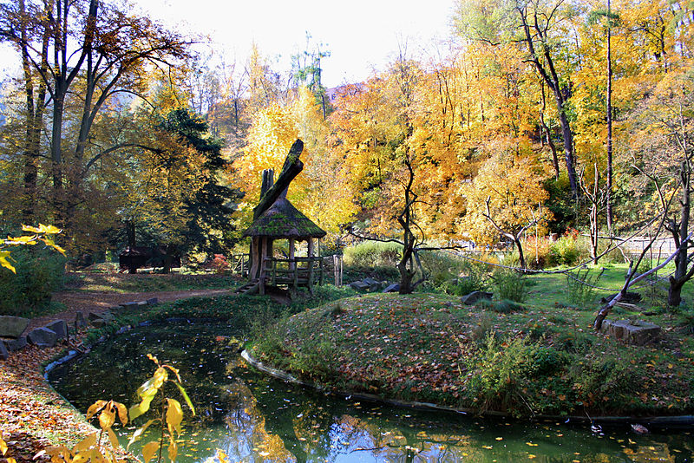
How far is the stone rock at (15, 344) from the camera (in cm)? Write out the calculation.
Edges: (5, 345), (26, 342)
Physical size: about 37.3 cm
Size in pixels = sqrt((26 - 5)^2 + (345 - 342)^2) = 21 px
Focal length: about 460 px
Distance = focal length * physical size / size in pixels = 460 * 37.3 / 21 = 817.0 cm
